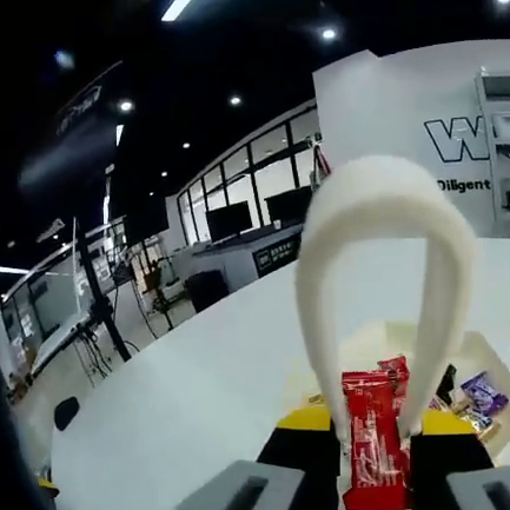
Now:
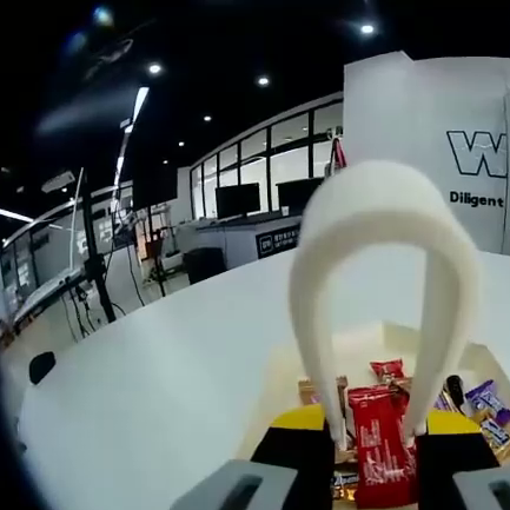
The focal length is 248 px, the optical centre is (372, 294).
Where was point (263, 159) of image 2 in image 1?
[247, 176]
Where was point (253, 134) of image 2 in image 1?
[234, 153]
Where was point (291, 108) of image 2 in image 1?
[267, 123]
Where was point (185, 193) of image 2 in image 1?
[176, 221]
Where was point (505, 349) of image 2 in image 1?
[500, 331]
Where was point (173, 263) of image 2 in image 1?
[175, 291]
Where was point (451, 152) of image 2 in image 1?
[432, 142]
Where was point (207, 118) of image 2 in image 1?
[186, 145]
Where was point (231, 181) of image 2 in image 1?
[219, 203]
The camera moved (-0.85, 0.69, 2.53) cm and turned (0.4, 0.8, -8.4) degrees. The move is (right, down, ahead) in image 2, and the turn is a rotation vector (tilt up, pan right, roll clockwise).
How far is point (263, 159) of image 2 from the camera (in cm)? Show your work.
In image 1: (247, 176)
Lens distortion: too large to triangulate
Depth by eye ≈ 347.8 cm
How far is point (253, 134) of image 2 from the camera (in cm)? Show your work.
In image 1: (234, 153)
Lens distortion: too large to triangulate
Depth by eye ≈ 337.0 cm
